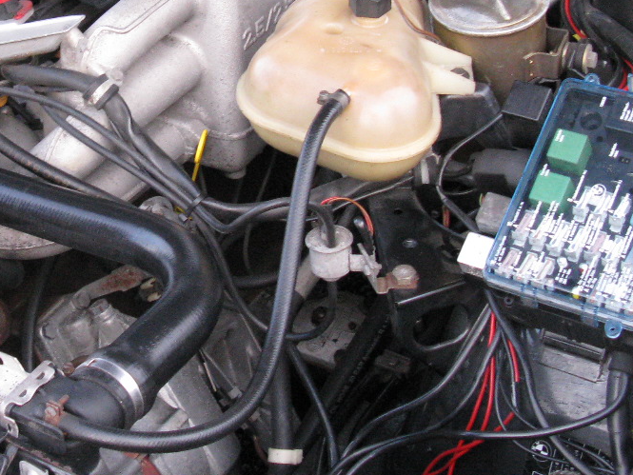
Measured from the camera, the upper radiator hose @ (106,240) is 1.59 metres away.
